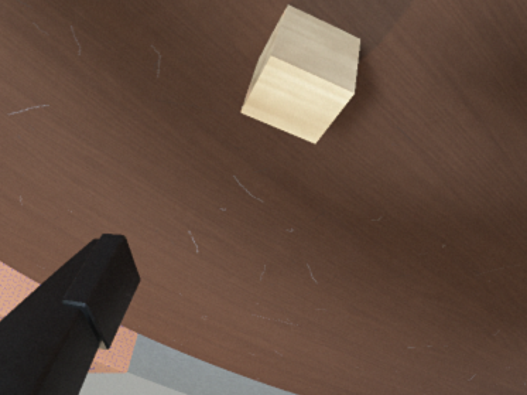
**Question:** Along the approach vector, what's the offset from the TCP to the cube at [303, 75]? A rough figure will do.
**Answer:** Around 0.06 m to go.

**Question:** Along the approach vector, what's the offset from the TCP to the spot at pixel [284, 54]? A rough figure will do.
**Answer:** Around 0.06 m to go.

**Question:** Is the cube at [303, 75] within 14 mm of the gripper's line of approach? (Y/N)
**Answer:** N

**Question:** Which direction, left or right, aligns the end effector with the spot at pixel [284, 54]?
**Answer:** I'd say left.

